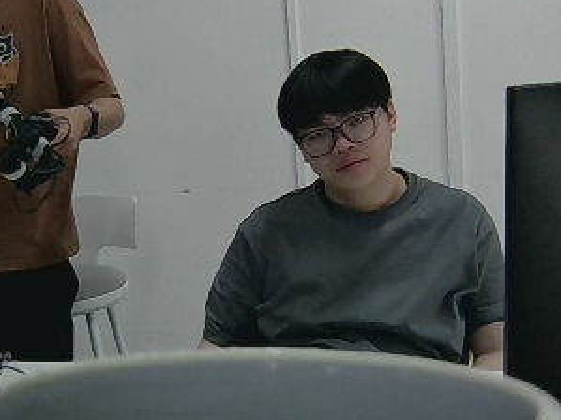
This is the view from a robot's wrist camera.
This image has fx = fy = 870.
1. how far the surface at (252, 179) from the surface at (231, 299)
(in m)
1.05 metres
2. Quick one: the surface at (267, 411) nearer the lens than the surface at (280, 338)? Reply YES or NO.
YES
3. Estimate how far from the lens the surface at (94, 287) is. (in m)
2.20 metres
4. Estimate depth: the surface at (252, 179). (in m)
2.63 metres
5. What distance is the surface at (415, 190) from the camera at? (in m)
1.59 metres
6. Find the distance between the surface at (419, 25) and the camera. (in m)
2.45 metres
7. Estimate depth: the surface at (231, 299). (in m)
1.61 metres
